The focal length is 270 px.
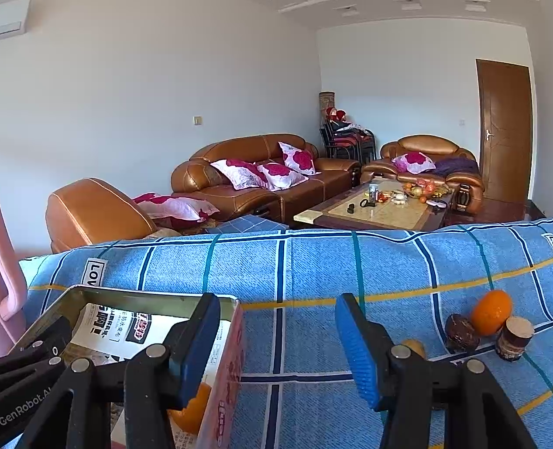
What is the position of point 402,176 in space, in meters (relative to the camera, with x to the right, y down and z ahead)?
(1.431, -0.547, 2.783)

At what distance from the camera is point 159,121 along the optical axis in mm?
2162

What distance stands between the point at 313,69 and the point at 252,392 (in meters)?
4.60

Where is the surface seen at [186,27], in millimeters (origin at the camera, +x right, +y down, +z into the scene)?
(-921, -2039, 2099)

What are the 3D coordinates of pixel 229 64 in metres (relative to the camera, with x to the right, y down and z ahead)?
(-0.534, -1.822, 2.636)

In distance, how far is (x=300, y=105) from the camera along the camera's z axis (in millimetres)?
3686

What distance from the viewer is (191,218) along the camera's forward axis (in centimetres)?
128.4

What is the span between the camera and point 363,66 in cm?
357.9

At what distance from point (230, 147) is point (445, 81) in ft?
10.61

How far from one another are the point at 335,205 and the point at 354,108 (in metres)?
2.99

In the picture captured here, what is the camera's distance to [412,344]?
17.4 centimetres

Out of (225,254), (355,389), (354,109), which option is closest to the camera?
(355,389)

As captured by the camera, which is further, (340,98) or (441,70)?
(340,98)

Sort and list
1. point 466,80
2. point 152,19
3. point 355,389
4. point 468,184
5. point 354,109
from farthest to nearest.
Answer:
point 354,109 → point 466,80 → point 468,184 → point 152,19 → point 355,389

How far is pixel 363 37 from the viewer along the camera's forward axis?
3385mm

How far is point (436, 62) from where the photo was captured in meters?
2.90

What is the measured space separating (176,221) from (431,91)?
151.78 inches

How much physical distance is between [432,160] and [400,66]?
5.271 feet

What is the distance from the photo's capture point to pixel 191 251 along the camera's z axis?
29.0cm

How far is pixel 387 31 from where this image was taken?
10.306 feet

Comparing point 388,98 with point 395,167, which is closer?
point 395,167

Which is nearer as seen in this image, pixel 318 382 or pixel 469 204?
pixel 318 382
